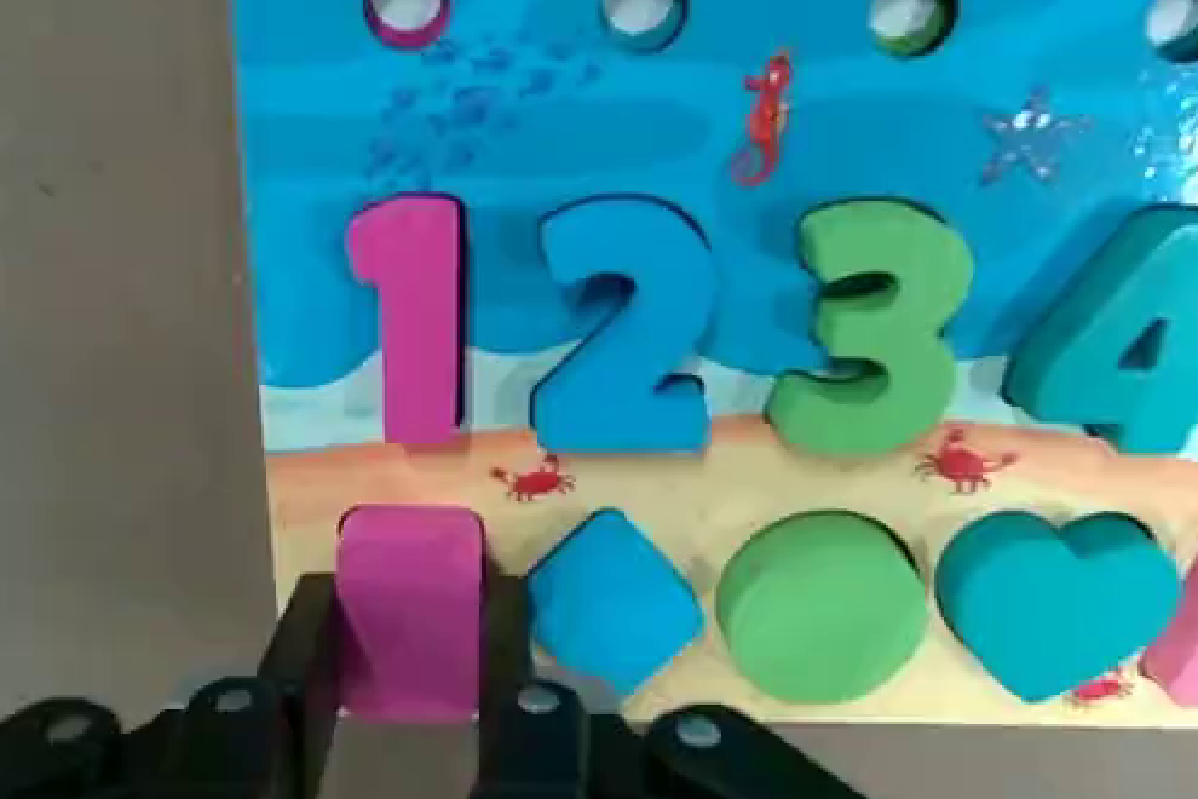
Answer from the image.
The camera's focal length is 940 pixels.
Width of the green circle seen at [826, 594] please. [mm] 32
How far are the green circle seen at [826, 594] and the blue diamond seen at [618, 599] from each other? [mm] 33
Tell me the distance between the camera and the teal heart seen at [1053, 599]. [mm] 147
